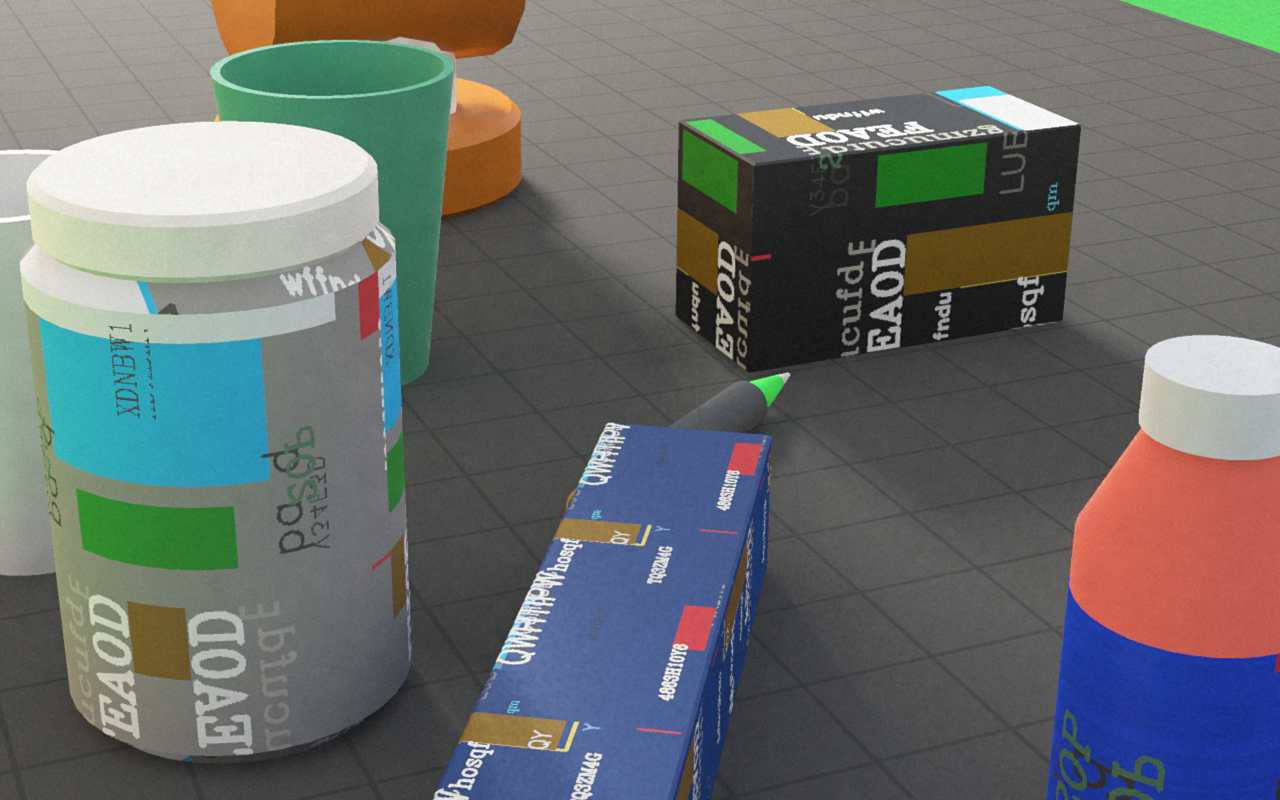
Depth-wise, which is further back, the box located at (x=872, y=224) or the jar located at (x=221, y=435)?
=> the box
Distance from camera to point (x=834, y=210) minus distance to point (x=305, y=351): what is it, in centimetres?
=> roughly 25.0 centimetres
Range to point (x=1042, y=772), in centimetres?
=> roughly 47.3 centimetres
I need to know if point (x=471, y=419) is closer than 30 centimetres to the camera. (Y/N)
=> N
Depth to point (x=714, y=245), please. (in centimetres)
=> roughly 70.5 centimetres
Please tell me the depth of point (x=810, y=275) as seen from the camera. (in centimetres)
=> roughly 69.2 centimetres
Guess how far point (x=738, y=566) is from the lens. (in centimetres)
=> roughly 48.5 centimetres
